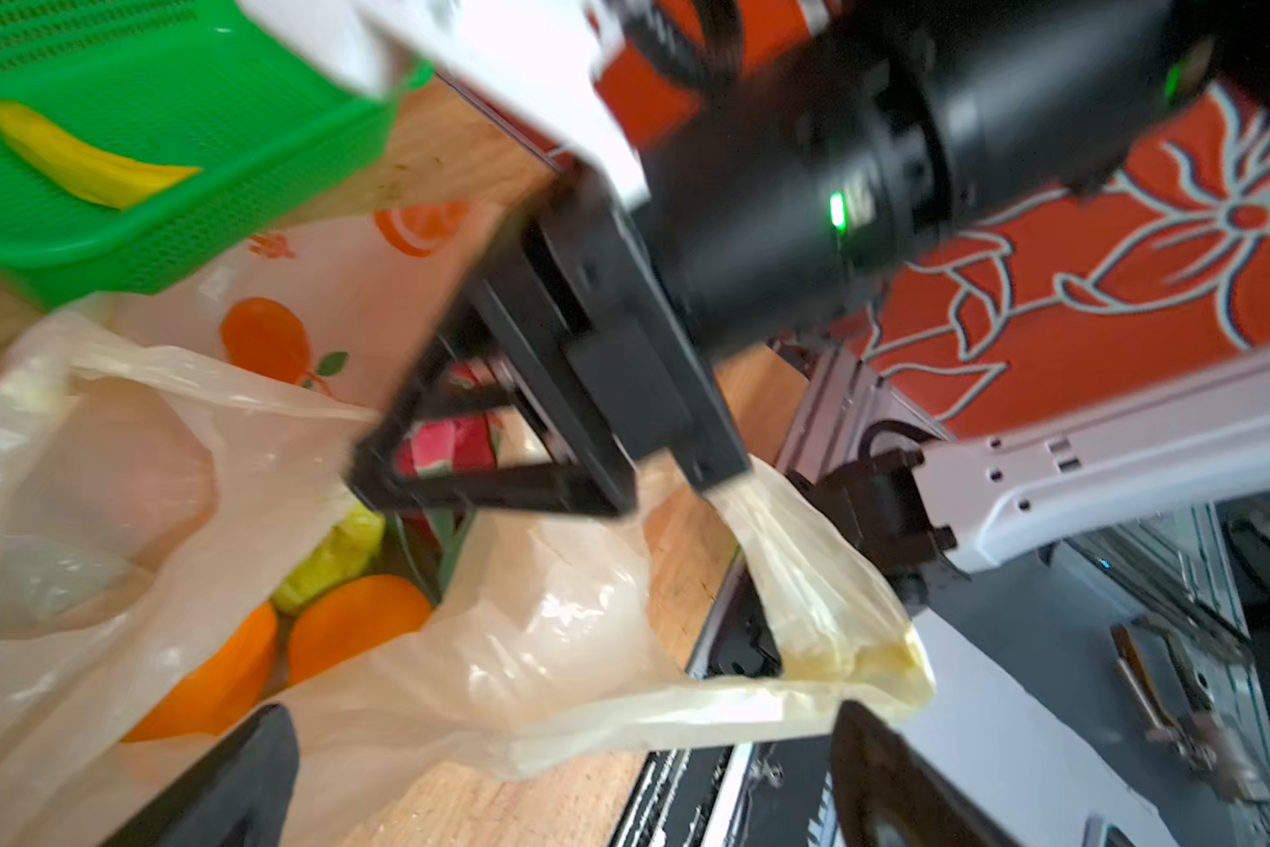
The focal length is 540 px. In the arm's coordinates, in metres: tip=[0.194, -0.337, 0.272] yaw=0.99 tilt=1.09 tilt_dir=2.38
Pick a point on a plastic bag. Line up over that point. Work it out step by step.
Plastic bag: pixel (124, 492)
Going straight down, the gripper lands at: (401, 789)
Gap right in the image ~ -0.143 m
Gap up in the image ~ 0.100 m
Image right, in the arm's axes = (cos(yaw), sin(yaw)) = (cos(0.99), sin(0.99)) = (0.549, 0.836)
Image up, in the arm's axes = (-sin(yaw), cos(yaw)) = (-0.836, 0.549)
Move = gap right * image right + gap up * image up = -0.143 * (0.549, 0.836) + 0.100 * (-0.836, 0.549) = (-0.162, -0.065) m
Goal = tip + move = (0.194, -0.337) + (-0.162, -0.065) = (0.032, -0.402) m
Distance to move = sqrt((-0.162)**2 + (-0.065)**2) = 0.175 m
Already lined up (within 0.02 m)? 0.175 >= 0.02, so no
